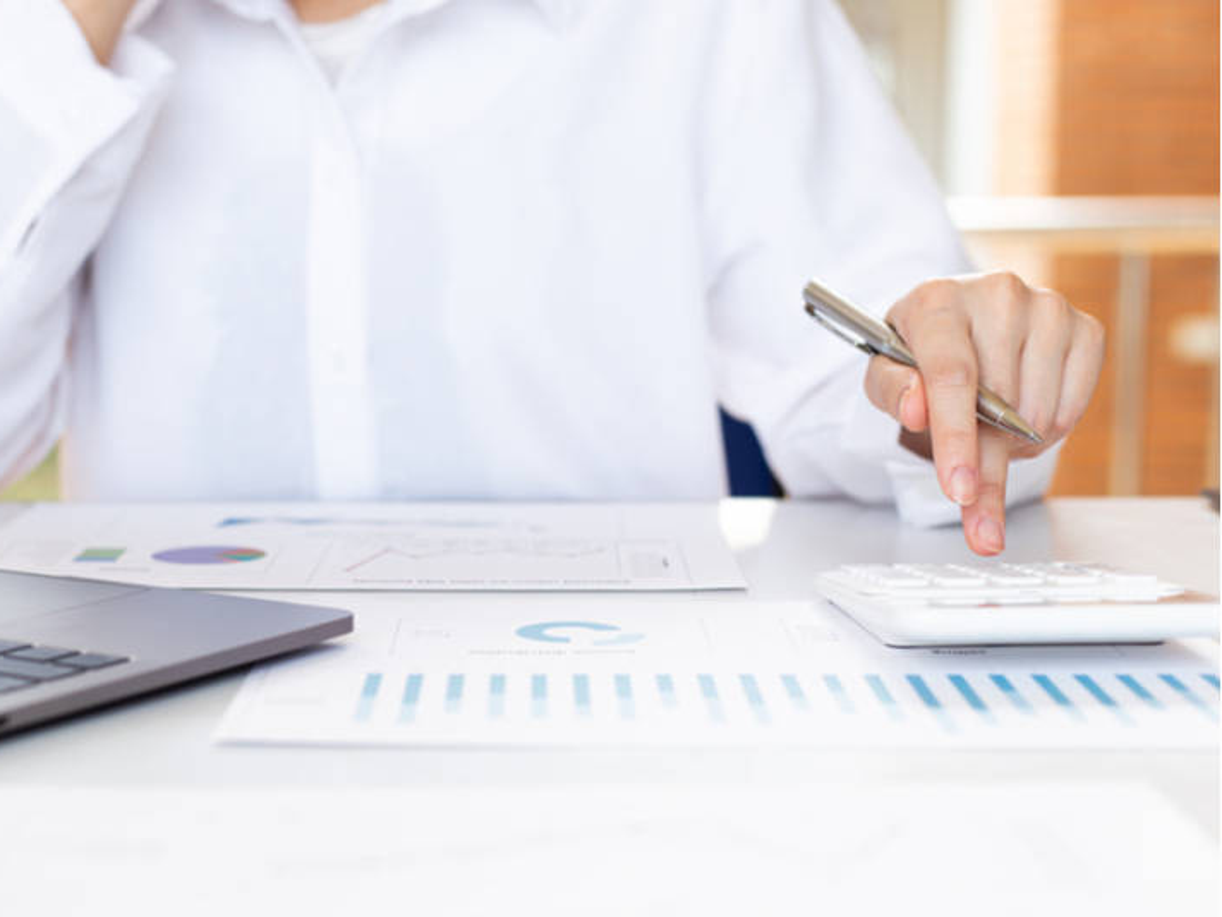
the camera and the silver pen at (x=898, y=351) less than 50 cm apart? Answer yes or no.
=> No
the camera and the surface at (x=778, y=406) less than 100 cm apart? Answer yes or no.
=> No
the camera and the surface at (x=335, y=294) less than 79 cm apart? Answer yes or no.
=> No
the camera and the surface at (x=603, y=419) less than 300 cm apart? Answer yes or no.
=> Yes
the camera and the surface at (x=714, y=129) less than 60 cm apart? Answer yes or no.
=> No
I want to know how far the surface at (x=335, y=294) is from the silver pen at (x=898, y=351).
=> Looks like 41.5 cm.
